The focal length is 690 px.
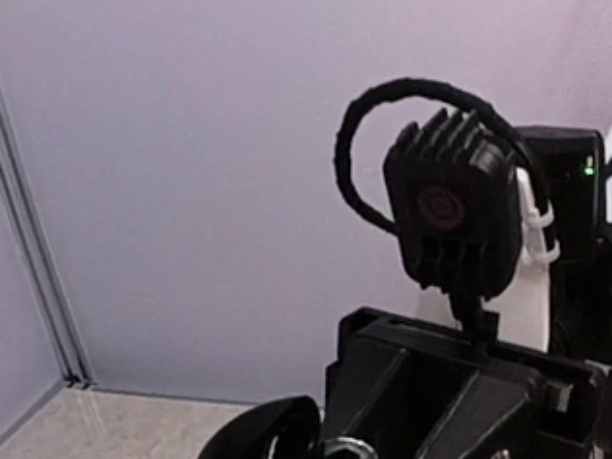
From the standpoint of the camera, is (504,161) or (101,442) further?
(101,442)

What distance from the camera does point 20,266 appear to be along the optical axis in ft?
3.00

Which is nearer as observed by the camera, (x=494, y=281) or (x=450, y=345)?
(x=494, y=281)

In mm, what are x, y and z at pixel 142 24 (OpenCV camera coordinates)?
(-183, -239, 751)

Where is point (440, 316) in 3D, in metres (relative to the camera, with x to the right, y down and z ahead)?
(0.049, 0.031, 0.244)

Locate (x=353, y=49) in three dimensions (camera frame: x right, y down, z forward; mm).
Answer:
(51, -184, 686)

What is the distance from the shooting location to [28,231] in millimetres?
911

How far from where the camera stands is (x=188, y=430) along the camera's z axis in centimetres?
77.4

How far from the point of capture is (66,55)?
799mm

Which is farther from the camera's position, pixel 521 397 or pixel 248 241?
pixel 248 241

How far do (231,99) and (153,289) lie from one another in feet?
0.95

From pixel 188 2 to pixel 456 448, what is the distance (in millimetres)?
644

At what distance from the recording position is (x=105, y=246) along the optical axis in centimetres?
89.2

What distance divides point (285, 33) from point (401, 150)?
1.773 feet

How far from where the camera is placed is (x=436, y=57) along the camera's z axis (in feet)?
2.16

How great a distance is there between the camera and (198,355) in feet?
2.96

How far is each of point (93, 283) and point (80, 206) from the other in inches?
4.57

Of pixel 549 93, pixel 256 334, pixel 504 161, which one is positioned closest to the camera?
pixel 504 161

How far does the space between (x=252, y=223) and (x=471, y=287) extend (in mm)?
608

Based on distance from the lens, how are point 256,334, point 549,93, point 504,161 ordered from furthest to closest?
point 256,334
point 549,93
point 504,161

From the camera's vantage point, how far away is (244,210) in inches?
31.36

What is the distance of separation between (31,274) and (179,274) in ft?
0.79

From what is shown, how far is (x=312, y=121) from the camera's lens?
0.73 meters
